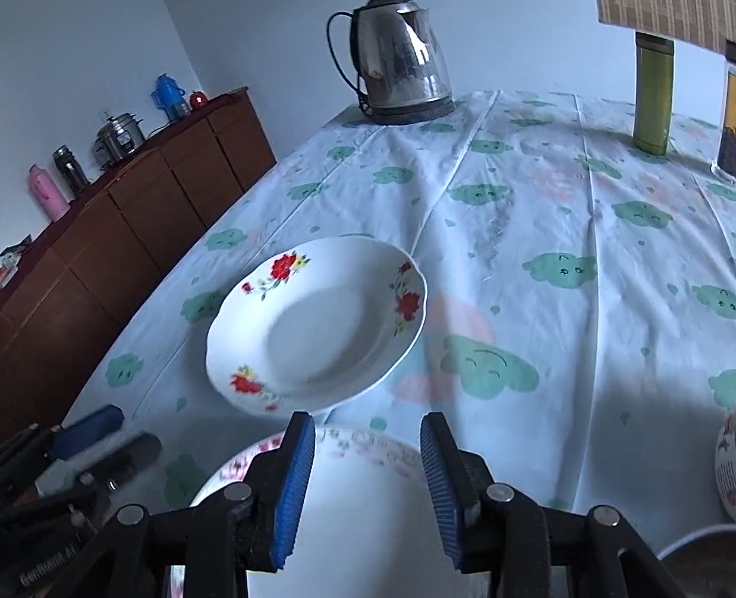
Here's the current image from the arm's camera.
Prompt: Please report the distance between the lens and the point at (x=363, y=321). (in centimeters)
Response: 28.4 centimeters

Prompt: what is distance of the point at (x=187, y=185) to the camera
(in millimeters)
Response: 1904 millimeters

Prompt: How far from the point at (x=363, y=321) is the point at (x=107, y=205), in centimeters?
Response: 184.3 centimeters

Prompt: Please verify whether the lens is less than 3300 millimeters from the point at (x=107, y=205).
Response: yes

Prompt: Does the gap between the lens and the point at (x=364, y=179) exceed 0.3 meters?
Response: yes

